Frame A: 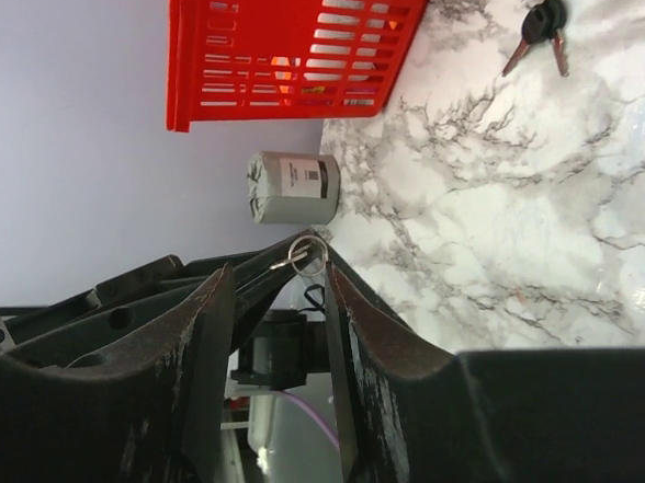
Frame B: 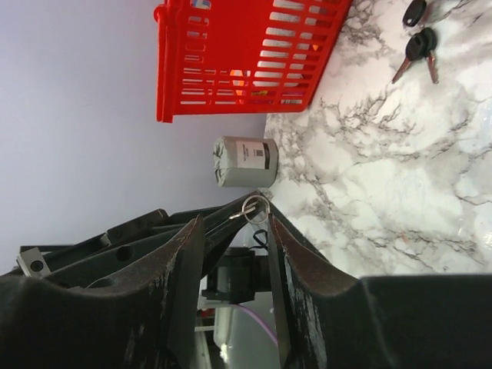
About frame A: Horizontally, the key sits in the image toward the right.
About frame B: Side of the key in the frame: right.
